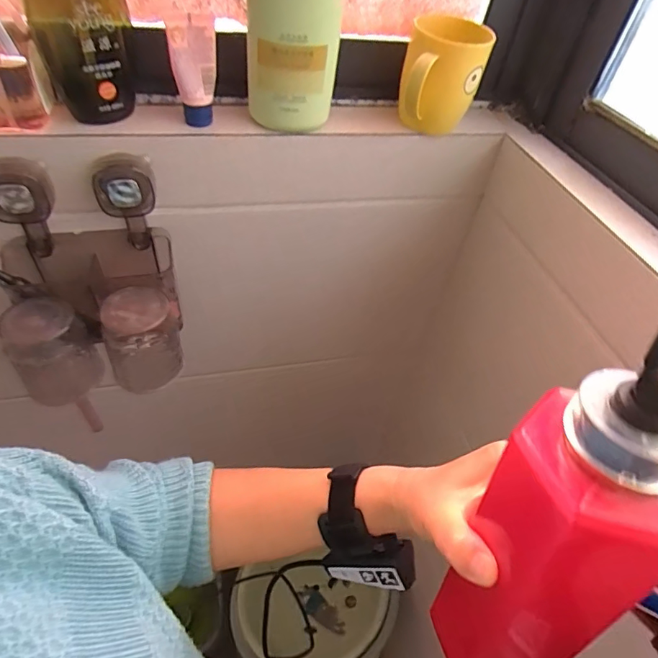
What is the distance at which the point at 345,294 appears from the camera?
0.697m

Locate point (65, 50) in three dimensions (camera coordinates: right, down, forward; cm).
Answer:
(-24.8, -26.2, 43.2)

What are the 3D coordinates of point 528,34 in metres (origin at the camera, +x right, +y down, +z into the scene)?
(0.227, -0.335, 0.522)

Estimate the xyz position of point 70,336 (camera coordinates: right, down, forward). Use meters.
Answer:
(-0.255, 0.007, 0.453)

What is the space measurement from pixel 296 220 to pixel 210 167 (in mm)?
121

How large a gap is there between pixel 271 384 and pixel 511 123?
0.510 m

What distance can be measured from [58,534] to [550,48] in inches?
25.53

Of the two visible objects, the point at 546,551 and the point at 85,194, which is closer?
the point at 546,551

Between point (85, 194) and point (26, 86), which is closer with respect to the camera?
point (26, 86)

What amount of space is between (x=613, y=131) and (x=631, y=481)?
16.96 inches

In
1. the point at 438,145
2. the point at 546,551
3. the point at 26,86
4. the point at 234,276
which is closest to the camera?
the point at 546,551

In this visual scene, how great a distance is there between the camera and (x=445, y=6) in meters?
0.499

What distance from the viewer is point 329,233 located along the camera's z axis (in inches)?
23.61

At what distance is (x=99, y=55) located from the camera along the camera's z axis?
0.404 m

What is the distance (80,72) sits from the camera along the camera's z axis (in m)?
0.410

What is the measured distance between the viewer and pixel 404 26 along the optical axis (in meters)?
0.505

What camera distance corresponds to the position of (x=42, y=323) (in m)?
0.432

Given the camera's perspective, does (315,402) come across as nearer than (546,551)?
No

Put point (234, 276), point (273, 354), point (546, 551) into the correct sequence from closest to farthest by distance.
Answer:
point (546, 551) < point (234, 276) < point (273, 354)

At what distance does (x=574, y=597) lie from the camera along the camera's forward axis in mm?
209

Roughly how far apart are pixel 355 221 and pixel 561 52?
0.297 meters

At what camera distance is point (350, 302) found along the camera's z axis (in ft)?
2.326

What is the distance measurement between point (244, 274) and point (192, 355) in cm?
16.5
